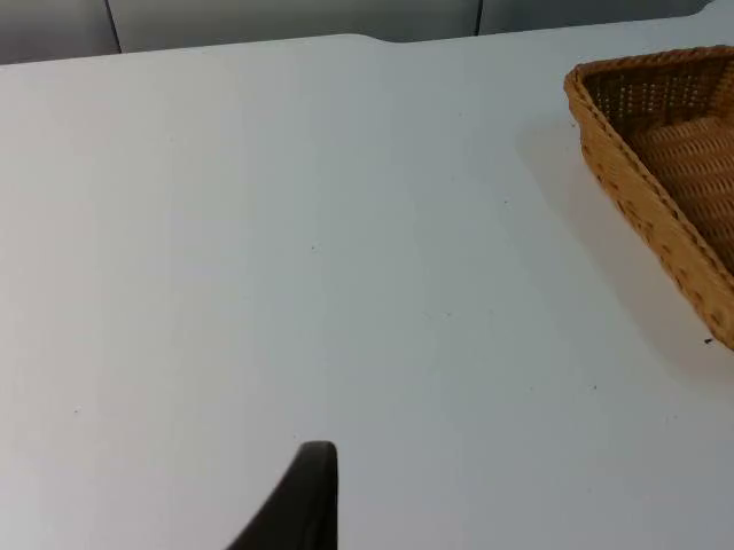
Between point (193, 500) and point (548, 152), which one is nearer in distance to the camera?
point (193, 500)

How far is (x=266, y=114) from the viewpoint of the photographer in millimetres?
666

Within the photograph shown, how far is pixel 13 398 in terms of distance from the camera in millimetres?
456

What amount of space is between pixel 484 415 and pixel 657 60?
36.0 cm

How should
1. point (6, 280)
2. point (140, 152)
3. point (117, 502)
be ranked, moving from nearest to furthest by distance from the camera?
1. point (117, 502)
2. point (6, 280)
3. point (140, 152)

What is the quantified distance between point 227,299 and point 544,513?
0.260m

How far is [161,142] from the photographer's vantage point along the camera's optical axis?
63.5cm

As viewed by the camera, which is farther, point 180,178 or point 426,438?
point 180,178

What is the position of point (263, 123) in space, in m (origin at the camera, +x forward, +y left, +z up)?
(0.656, 0.101, 0.153)

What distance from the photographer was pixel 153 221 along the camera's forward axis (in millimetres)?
566

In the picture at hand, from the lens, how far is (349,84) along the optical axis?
27.56 inches

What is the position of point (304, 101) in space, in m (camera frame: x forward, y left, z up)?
(0.680, 0.064, 0.180)

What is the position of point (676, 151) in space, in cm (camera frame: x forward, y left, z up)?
(61.4, -26.4, 11.8)

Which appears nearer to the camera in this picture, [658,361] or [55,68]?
[658,361]

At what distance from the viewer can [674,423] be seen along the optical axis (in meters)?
0.449

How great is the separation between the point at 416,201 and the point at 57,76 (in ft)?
1.285

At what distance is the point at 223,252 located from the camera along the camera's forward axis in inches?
21.41

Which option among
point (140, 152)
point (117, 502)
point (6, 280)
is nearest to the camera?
point (117, 502)

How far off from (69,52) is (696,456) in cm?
73.1

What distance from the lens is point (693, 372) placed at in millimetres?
474

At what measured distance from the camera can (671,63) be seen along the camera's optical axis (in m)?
0.606

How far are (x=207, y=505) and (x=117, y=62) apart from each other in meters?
0.500

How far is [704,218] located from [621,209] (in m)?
0.063
